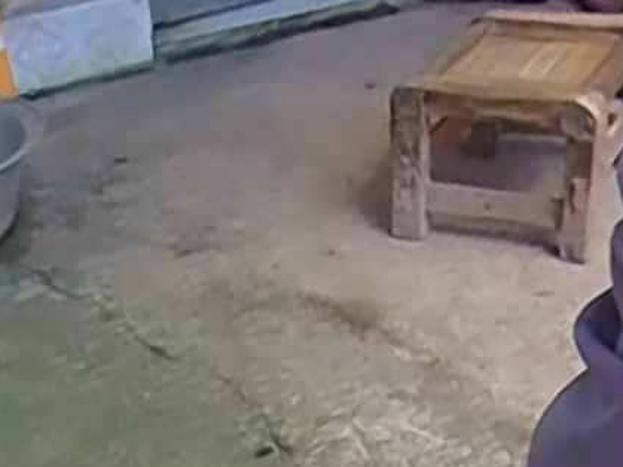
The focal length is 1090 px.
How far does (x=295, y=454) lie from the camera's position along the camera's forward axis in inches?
36.78

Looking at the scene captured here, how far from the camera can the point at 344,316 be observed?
1.149 m

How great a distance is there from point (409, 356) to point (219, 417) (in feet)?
0.656

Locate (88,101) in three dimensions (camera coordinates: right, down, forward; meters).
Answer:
(-0.369, -0.218, 1.802)

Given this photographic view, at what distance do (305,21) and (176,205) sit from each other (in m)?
0.825

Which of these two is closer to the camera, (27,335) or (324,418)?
(324,418)

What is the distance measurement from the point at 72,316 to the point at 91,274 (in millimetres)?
101

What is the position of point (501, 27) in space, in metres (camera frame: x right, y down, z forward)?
(0.238, -0.257, 1.385)

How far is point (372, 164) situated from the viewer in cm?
148.2

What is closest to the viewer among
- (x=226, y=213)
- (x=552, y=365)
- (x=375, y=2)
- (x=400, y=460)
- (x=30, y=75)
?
(x=400, y=460)

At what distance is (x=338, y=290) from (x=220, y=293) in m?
0.129

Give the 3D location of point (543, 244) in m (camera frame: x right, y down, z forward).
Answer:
(0.264, 0.013, 1.262)

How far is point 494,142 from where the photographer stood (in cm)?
144.3

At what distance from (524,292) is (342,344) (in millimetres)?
210

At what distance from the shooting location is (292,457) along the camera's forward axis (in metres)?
0.930

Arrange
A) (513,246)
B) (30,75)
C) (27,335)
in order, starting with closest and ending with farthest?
(27,335), (513,246), (30,75)

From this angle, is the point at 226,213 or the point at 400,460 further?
the point at 226,213

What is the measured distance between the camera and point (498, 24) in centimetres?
140.1

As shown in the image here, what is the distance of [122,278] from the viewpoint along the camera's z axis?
124.5 centimetres

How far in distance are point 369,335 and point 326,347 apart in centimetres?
4.9

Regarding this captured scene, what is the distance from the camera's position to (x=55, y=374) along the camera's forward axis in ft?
3.555

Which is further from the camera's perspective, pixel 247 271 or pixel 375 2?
pixel 375 2

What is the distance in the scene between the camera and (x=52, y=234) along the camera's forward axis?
136.9 centimetres
